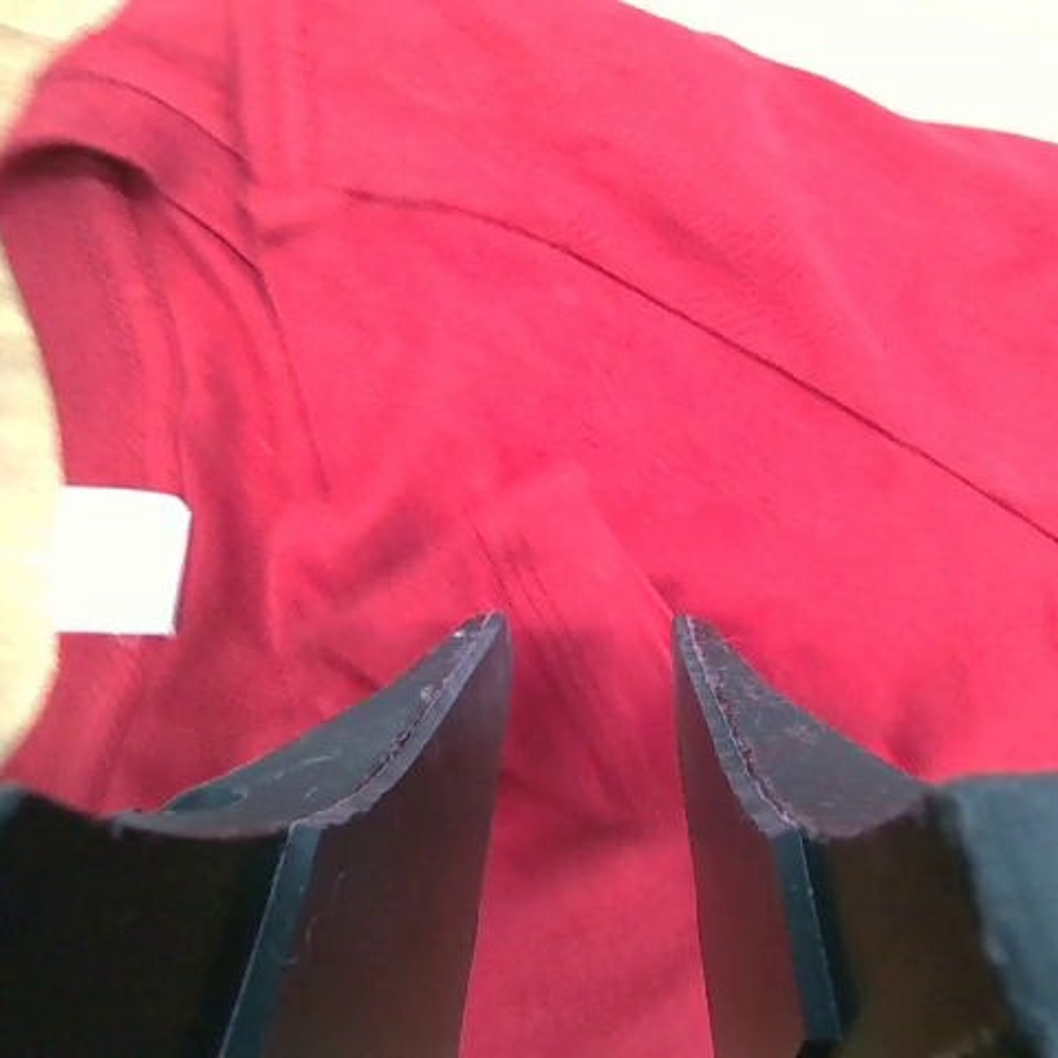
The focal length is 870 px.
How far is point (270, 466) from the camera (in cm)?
18.5
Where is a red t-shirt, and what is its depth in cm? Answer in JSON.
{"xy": [560, 314], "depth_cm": 19.7}
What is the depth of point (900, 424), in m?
0.203
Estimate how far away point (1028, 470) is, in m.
0.204
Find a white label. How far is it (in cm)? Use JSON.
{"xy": [120, 538], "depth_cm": 16.7}
